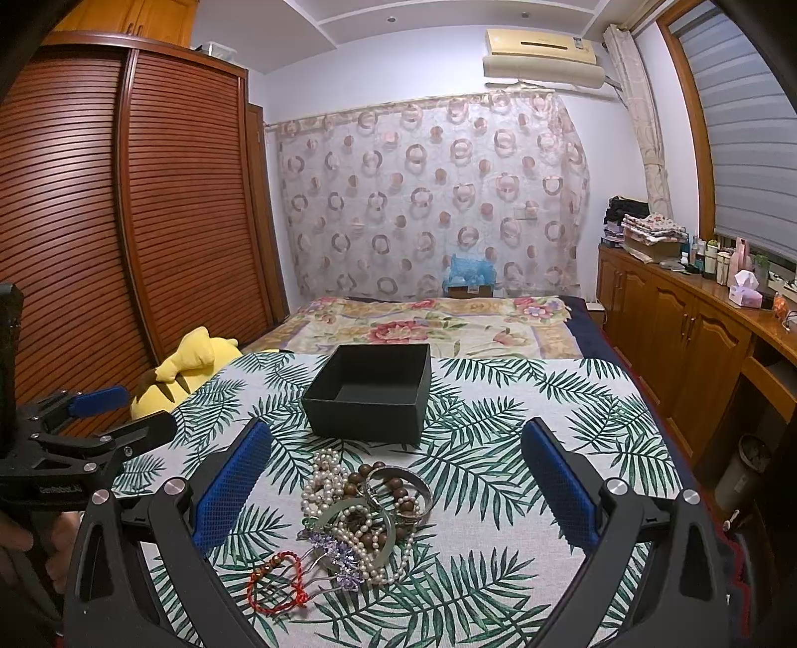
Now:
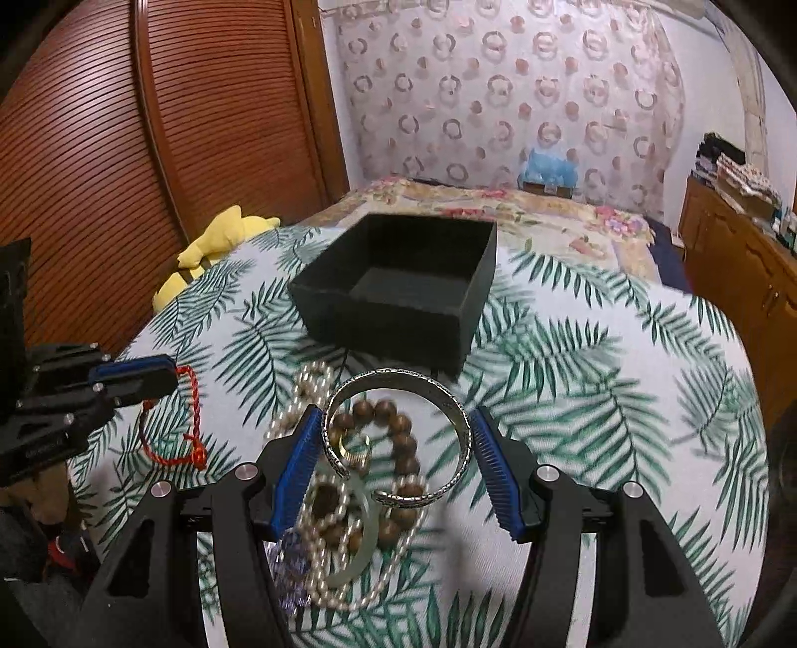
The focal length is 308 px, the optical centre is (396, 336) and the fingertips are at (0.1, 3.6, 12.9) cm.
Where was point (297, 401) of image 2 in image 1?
[317, 474]
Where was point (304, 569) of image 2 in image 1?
[354, 561]
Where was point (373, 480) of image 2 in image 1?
[382, 507]
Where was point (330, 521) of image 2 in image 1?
[361, 532]
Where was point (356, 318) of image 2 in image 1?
[347, 419]
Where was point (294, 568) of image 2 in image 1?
[348, 562]
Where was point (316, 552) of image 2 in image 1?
[359, 550]
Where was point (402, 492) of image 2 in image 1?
[402, 510]
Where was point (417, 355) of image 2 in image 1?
[390, 437]
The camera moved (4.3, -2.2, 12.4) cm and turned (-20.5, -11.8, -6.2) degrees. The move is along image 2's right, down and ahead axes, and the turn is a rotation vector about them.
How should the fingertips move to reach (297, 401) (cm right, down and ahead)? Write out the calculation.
In image 1: (317, 474)
Lens distortion: small
With the camera's turn undone = (317, 474) rotated by (20.5, 11.8, 6.2) degrees = (379, 348)
Shift in x = 379 − 297 = 82 px
Pixels from centre = 379 − 396 = -17 px
Depth = (focal length × move right − pixels from centre × move ahead) ÷ shift = (308 × 4.3 − (-17) × 12.4) ÷ 82 = (1324.4 − (-210.8)) ÷ 82 = 1535.2 ÷ 82 = 18.7 cm
Right of the camera ≈ -6.4 cm
Down from the camera ≈ 4.1 cm
Offset = (right, down, depth) − fingertips = (-6.4, 4.1, 18.7) − (0.1, 3.6, 12.9) = (-6.5, 0.5, 5.8) cm
Is that point where the fingertips would close? no
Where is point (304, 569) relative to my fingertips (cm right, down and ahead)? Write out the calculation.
In image 1: (354, 561)
Lens distortion: large, but it has little effect on this depth
With the camera's turn undone = (354, 561) rotated by (20.5, 11.8, 6.2) degrees = (405, 419)
Shift in y = 419 − 569 = -150 px
Pixels from centre = 419 − 336 = 83 px
Depth = (focal length × move down − pixels from centre × move ahead) ÷ shift = (308 × (-2.2) − 83 × 12.4) ÷ (-150) = (-677.6 − 1029.2) ÷ (-150) = -1706.8 ÷ (-150) = 11.4 cm
Right of the camera ≈ -4.5 cm
Down from the camera ≈ 11.5 cm
Offset = (right, down, depth) − fingertips = (-4.5, 11.5, 11.4) − (0.1, 3.6, 12.9) = (-4.6, 7.9, -1.5) cm
Is that point where the fingertips would close? no
